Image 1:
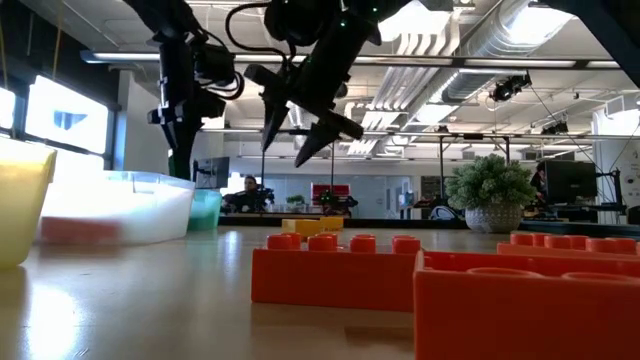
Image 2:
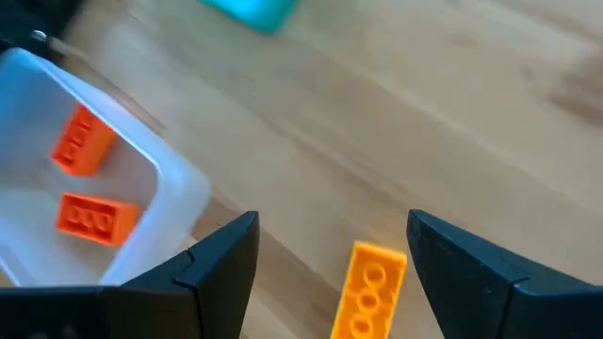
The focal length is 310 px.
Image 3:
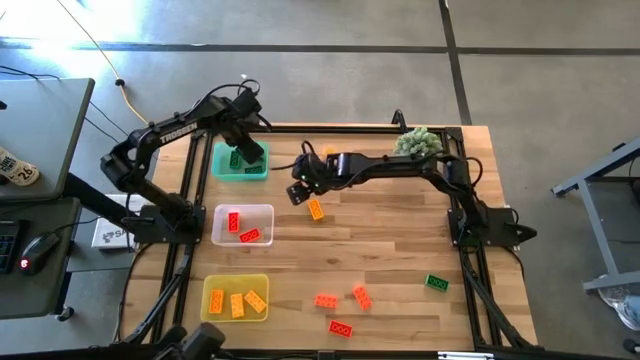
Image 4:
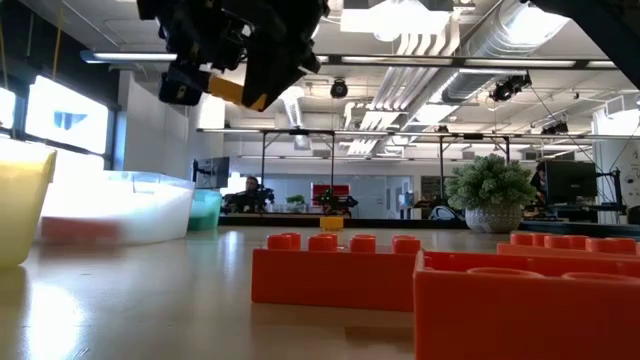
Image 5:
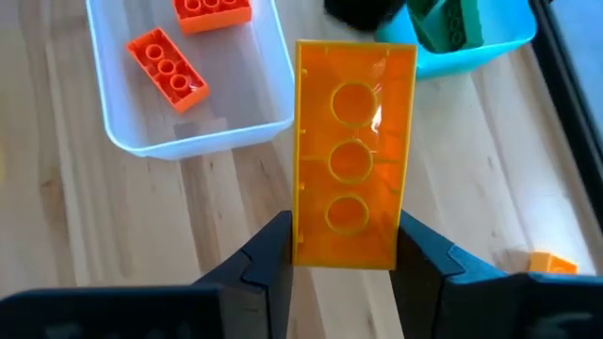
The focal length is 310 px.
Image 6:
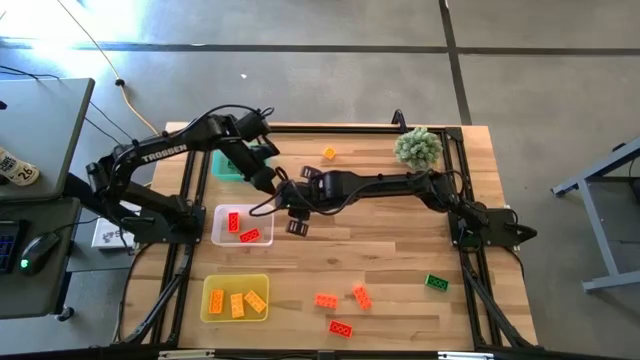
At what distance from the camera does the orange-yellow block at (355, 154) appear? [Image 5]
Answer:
10.1 cm
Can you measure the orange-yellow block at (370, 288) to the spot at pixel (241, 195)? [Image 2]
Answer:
11.6 cm
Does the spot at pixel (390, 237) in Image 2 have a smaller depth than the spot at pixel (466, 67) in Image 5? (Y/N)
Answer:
Y
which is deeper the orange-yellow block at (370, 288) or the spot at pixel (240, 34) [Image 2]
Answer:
the spot at pixel (240, 34)
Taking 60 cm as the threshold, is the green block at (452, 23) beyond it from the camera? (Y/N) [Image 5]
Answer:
N
